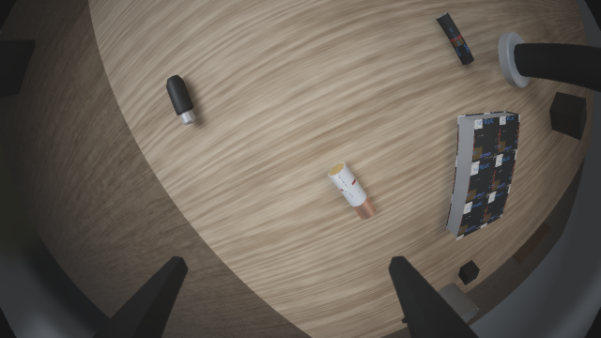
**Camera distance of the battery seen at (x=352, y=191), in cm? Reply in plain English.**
Maybe 20.7 cm.

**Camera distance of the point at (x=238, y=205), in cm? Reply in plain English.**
Maybe 23.2 cm.

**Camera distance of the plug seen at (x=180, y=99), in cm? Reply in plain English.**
Maybe 16.9 cm.

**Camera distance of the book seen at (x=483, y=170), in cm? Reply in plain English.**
Maybe 19.4 cm.

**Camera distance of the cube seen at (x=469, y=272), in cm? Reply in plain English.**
Maybe 28.6 cm.

